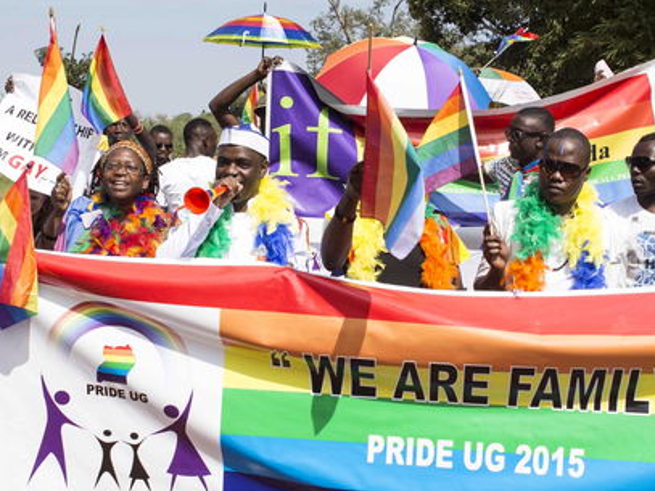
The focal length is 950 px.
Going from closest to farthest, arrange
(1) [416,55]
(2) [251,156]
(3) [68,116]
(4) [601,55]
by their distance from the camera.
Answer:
(2) [251,156]
(3) [68,116]
(1) [416,55]
(4) [601,55]

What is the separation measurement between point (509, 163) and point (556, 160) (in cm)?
161

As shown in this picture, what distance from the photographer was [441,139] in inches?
168

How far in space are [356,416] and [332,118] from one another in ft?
10.0

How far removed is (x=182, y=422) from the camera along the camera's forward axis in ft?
13.1

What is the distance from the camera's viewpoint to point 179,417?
400 cm

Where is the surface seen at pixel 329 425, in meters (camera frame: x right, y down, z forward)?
(0.01, 0.73, 3.88)

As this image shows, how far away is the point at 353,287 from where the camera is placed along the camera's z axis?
3822mm

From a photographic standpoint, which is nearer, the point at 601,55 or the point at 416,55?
the point at 416,55

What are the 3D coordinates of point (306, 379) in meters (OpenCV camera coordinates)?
(-0.08, 0.54, 3.89)

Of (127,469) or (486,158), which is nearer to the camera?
(127,469)

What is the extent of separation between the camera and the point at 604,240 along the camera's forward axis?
4.01m

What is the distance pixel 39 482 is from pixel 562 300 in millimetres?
2313

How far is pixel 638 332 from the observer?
365 cm

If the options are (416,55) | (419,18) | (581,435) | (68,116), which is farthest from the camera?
(419,18)

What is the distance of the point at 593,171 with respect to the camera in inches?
241

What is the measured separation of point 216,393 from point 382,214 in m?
1.04

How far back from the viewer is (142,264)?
3.99 meters

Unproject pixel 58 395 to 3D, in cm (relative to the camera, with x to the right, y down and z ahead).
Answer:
(-112, 63, 408)

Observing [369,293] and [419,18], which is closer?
[369,293]

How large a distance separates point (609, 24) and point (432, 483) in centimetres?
1029

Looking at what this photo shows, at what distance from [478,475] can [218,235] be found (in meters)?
1.54

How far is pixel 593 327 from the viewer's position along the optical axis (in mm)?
3675
